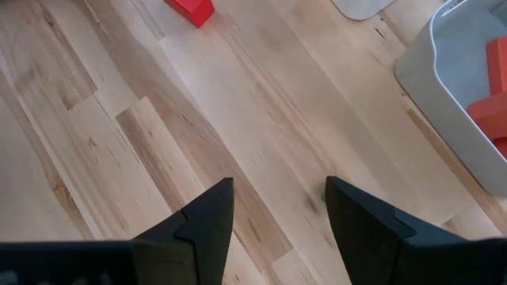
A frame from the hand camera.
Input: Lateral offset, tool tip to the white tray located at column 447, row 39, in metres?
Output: Right: 0.19 metres
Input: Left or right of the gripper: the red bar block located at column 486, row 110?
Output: Right
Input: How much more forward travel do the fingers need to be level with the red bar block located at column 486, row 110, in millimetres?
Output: 135 millimetres
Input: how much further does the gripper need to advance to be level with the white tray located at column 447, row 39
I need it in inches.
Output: 8 inches
